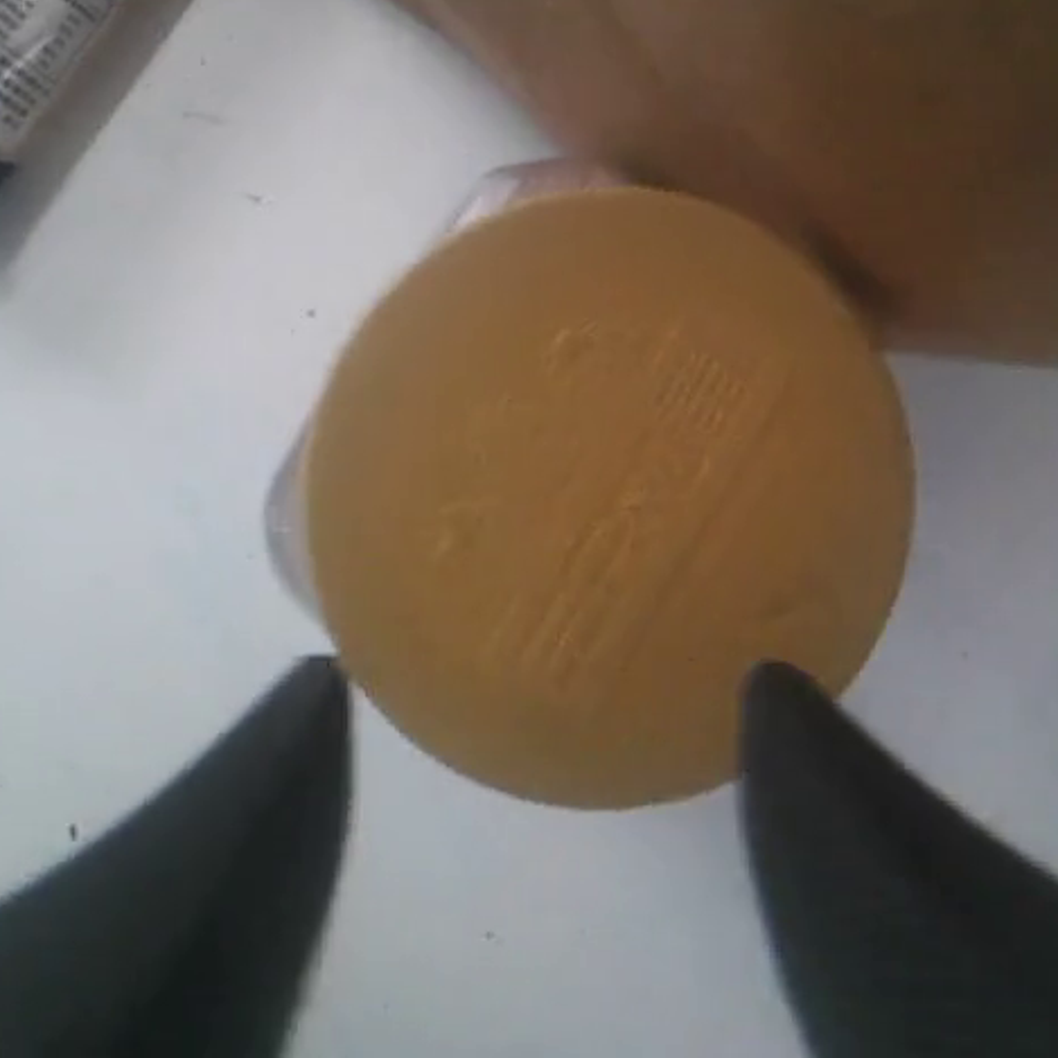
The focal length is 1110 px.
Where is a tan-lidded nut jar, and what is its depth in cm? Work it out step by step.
Pixel: (614, 483)
Endpoints: (395, 727), (817, 272)
Size in pixels = √((817 − 395)² + (727 − 272)²) = 621 px
Actual size ≈ 8.4 cm
Distance = focal length × actual size / size in pixels = 1110 × 8.4 / 621 = 15.0 cm
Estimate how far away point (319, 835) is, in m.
0.109
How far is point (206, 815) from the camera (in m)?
0.086
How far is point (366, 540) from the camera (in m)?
0.149
